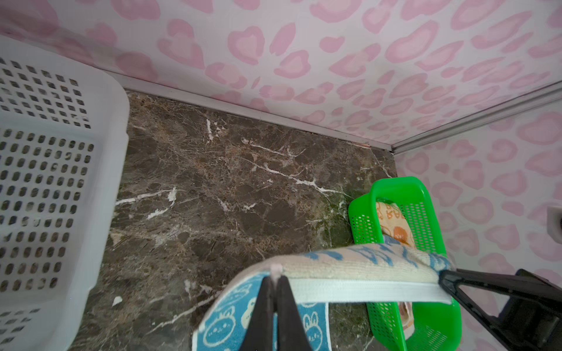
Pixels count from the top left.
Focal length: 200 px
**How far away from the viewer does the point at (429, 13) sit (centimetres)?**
27.3 centimeters

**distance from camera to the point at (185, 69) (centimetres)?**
33.3 centimeters

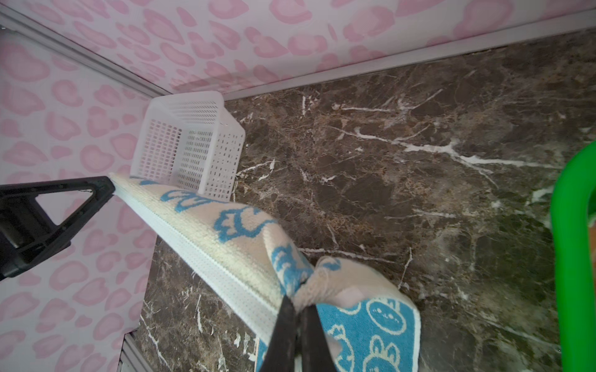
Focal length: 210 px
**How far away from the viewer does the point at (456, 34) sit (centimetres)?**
29.7 centimeters

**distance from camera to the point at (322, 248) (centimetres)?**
34.9 centimeters

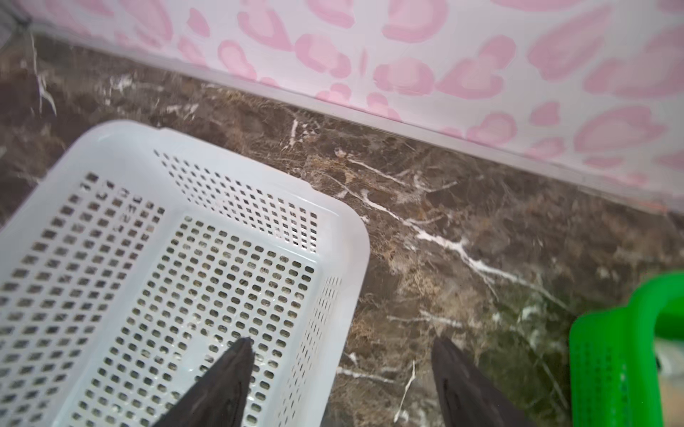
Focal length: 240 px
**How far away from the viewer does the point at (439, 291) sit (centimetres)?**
27.4 centimeters

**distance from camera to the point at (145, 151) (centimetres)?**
22.6 centimeters

